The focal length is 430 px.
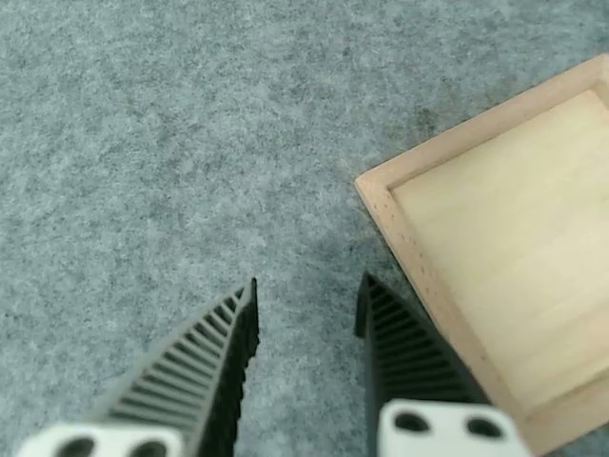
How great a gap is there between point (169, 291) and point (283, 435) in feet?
0.244

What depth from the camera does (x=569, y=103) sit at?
0.182 metres

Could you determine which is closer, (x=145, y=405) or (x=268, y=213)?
(x=145, y=405)

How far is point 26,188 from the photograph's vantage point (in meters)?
0.207

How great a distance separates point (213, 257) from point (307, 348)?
0.184ft

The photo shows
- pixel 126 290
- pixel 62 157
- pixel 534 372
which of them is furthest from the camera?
pixel 62 157

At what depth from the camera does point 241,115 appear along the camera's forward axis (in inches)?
8.03

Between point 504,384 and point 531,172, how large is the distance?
3.34 inches

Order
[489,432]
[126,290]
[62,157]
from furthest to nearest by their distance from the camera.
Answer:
[62,157], [126,290], [489,432]

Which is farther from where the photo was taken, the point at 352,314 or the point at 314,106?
the point at 314,106

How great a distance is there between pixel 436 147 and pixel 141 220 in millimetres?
133

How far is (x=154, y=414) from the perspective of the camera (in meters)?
0.077

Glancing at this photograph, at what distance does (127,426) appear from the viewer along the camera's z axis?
0.073 metres

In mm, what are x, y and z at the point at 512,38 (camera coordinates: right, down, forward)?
(97, -89, 199)

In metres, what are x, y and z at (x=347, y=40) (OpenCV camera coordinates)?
(0.022, -0.092, 0.209)

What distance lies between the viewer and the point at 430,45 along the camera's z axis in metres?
0.203

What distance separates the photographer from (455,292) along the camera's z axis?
0.170 metres

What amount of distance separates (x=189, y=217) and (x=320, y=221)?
0.192 ft

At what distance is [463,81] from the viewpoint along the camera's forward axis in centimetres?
19.6

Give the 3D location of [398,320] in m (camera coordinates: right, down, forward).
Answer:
(0.023, 0.022, 0.105)

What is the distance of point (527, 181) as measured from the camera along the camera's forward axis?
0.177 meters

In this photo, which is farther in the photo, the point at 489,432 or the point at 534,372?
the point at 534,372

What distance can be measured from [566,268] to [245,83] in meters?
0.162
